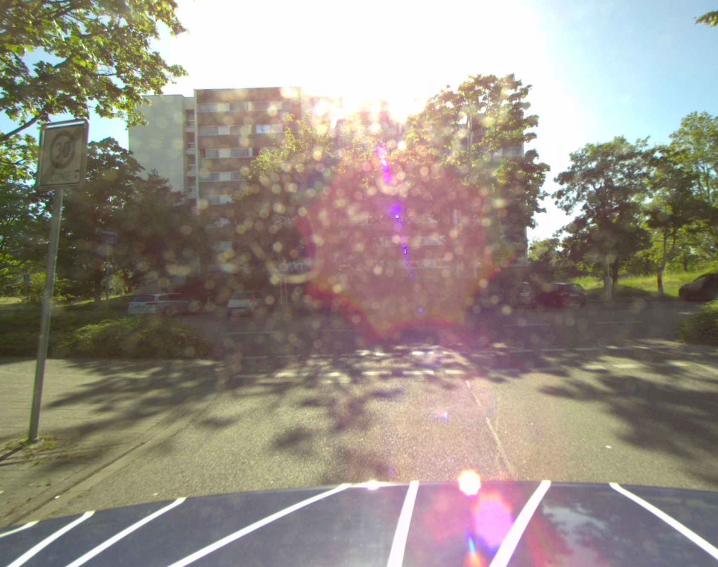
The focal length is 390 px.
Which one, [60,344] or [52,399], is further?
[60,344]

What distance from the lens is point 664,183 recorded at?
79.8 ft

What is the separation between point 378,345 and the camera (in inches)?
403

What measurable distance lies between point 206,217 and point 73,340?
42.1m

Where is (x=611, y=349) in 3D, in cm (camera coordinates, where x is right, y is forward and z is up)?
(586, 821, -153)

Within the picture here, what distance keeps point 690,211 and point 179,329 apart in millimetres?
28251

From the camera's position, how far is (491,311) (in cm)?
2002

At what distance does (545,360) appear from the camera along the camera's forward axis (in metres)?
7.43

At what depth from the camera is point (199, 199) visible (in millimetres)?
52464

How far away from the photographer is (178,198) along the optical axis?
5008 centimetres

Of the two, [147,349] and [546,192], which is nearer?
[147,349]

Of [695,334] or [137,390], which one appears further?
[695,334]

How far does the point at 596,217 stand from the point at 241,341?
1209 inches

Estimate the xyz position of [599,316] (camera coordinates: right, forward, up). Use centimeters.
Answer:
(1045, 1542, -144)

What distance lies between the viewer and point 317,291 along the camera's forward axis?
105ft

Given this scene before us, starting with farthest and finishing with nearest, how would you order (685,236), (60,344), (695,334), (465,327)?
(685,236), (465,327), (60,344), (695,334)

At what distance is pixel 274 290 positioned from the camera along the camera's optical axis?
32270 mm

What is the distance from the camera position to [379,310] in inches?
929

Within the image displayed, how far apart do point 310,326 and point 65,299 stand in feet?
148

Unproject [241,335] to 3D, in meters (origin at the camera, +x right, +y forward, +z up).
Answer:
(-3.82, 13.90, -1.77)

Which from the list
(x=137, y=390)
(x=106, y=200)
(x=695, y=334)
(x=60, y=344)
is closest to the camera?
(x=137, y=390)

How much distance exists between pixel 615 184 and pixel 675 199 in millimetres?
6920

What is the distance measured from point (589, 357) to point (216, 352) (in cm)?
896
